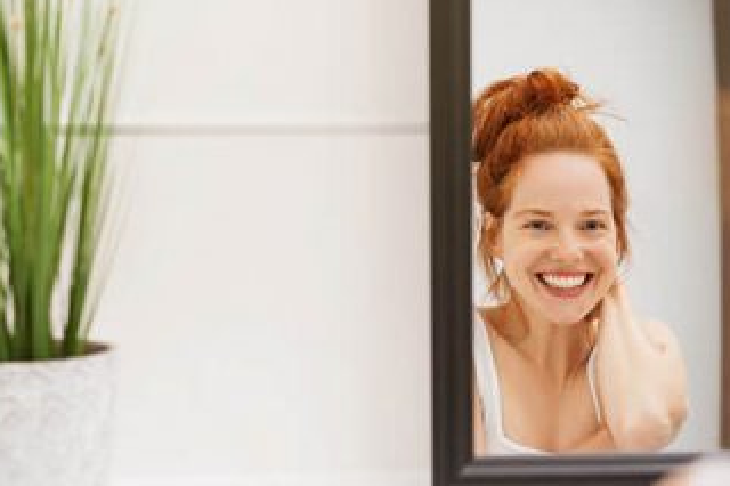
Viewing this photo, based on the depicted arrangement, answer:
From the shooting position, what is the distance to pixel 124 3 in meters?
1.67

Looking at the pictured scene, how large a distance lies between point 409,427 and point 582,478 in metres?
0.19

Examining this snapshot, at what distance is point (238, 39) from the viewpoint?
168 centimetres

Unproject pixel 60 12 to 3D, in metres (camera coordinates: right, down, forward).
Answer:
(-0.29, -0.22, 1.59)

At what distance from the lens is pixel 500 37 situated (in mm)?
1645

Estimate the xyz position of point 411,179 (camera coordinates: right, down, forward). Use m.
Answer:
(0.05, -0.07, 1.69)

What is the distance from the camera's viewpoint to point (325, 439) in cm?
171

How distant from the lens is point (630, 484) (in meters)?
1.66

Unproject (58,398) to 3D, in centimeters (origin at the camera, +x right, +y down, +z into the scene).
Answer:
(-29, 14, 155)

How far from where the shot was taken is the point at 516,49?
165cm

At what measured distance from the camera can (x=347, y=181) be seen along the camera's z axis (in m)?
1.69

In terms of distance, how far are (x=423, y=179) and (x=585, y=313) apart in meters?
0.22

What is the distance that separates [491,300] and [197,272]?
0.99 feet

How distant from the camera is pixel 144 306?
1693mm

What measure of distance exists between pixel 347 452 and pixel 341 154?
1.02ft

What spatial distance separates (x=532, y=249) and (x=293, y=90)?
29 centimetres

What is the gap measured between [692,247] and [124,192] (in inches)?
22.8

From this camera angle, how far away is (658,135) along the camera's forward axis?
1.67m
